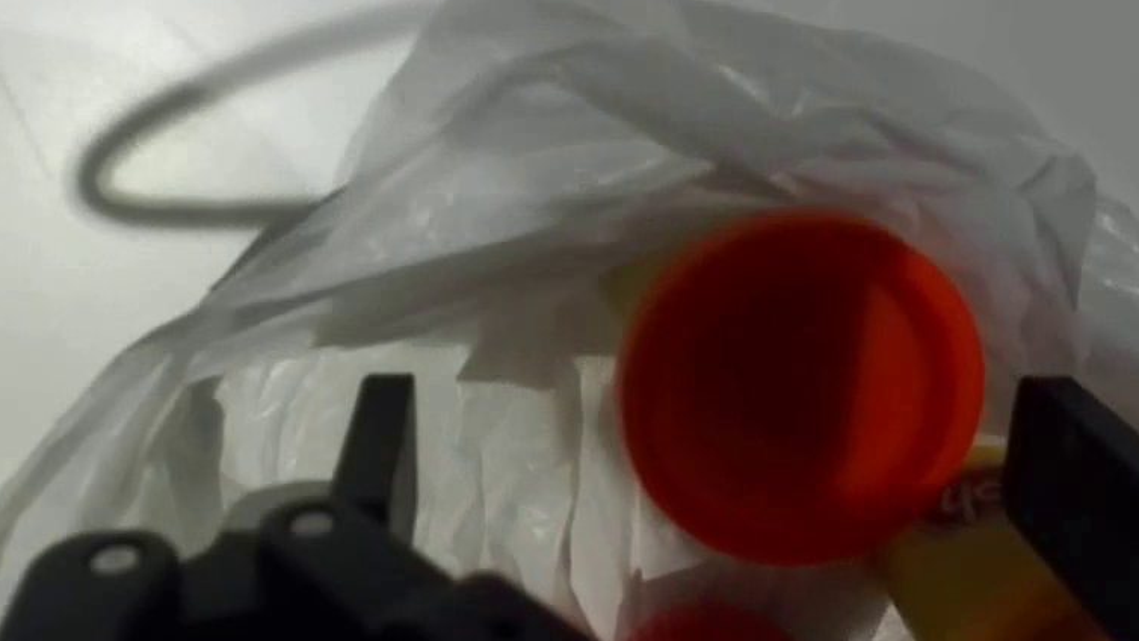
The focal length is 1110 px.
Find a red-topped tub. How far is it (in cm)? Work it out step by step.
Position in the image: (799, 390)
Edges: (676, 525), (915, 250)
Span in the image = sqrt((915 - 676)**2 + (525 - 250)**2) = 364 px
Actual span ~ 5.2 cm
Distance from the camera = focal length * actual span / span in the image = 1110 * 5.2 / 364 = 15.9 cm
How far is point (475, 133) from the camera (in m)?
0.154
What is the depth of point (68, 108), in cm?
19.3
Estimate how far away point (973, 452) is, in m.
0.197
